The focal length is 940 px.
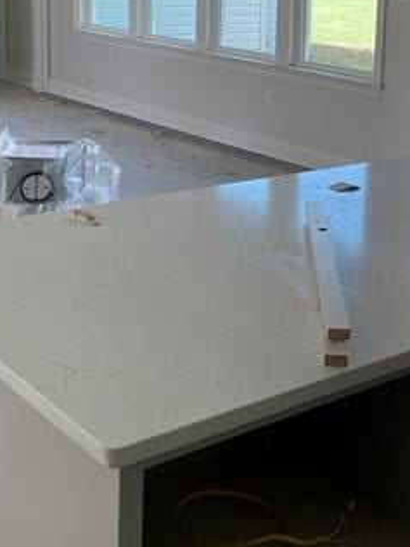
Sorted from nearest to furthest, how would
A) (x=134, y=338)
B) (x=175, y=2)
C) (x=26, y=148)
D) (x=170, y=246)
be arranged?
(x=134, y=338) → (x=170, y=246) → (x=26, y=148) → (x=175, y=2)

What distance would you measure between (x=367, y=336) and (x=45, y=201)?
8.62 ft

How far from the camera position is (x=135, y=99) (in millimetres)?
7860

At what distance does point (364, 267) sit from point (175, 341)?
0.48m

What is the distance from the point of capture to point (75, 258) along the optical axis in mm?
1861

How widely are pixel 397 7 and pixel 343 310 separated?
428cm

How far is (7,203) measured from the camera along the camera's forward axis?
3890mm

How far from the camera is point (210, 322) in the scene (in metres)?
1.56

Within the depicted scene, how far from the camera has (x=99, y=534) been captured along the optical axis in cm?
135

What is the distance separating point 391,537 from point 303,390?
0.57 meters

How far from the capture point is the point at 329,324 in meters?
1.41

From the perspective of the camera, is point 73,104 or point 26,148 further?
point 73,104

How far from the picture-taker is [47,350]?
4.77ft

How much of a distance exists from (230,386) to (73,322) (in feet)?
1.12

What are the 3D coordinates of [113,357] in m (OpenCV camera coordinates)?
(-0.13, 0.12, 1.43)

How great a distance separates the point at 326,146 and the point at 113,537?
16.4 ft

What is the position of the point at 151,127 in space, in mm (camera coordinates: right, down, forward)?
(-434, -1176, 7536)

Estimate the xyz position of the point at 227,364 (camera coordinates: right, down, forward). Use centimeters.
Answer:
(3, 13, 141)

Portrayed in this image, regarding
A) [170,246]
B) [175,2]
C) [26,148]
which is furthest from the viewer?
[175,2]

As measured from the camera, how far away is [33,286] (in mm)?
1712

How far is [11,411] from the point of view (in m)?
1.57

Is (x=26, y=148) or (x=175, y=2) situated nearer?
(x=26, y=148)
